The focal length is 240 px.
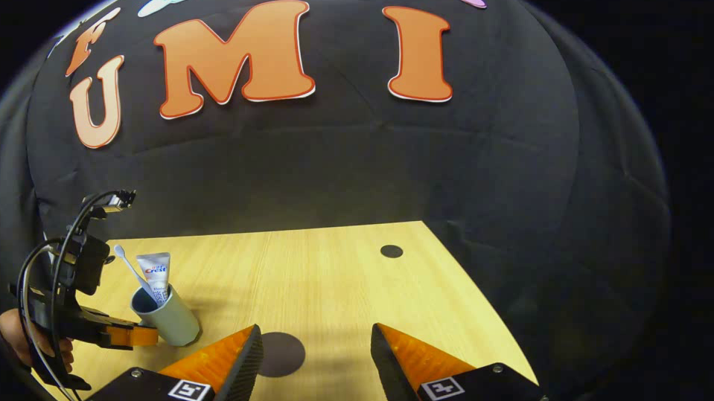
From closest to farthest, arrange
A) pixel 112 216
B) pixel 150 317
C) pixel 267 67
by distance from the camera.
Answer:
pixel 150 317, pixel 267 67, pixel 112 216

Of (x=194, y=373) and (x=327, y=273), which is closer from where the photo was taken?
(x=194, y=373)

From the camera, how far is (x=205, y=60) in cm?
35.7

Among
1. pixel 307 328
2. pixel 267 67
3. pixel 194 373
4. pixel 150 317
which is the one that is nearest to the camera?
pixel 194 373

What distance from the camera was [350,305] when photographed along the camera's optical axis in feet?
1.253

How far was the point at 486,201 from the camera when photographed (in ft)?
2.062

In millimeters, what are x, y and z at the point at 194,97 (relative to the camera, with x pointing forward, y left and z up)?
(398, 344, 282)

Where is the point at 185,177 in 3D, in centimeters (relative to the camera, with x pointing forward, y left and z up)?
(49.0, 43.2, 8.2)

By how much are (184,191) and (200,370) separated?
599 mm

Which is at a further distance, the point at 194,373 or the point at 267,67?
the point at 267,67

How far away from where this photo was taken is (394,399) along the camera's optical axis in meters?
0.074

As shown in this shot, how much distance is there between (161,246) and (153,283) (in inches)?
16.33

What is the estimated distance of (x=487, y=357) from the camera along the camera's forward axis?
25.8cm

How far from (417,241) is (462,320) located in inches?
10.62

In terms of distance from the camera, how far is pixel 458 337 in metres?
0.307

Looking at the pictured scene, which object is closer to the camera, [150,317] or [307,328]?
[150,317]

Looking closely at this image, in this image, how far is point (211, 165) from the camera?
491 millimetres

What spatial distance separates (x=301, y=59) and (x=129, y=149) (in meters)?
0.527

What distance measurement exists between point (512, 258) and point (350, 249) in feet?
1.753

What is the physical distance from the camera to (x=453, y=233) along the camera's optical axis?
68.5 cm

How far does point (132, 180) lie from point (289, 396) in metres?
0.725

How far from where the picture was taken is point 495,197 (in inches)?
24.37

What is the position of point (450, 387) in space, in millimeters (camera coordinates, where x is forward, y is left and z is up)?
(59, -42, -78)
